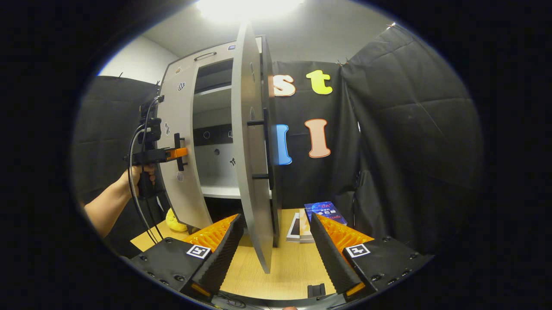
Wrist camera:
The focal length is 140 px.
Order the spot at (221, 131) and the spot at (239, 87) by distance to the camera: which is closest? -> the spot at (239, 87)
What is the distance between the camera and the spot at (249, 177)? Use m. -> approx. 0.089 m
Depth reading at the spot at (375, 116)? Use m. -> approx. 0.264 m
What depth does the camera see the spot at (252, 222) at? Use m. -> approx. 0.089 m
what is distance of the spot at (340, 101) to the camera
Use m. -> approx. 0.372 m
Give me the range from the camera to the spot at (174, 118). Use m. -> approx. 0.156 m
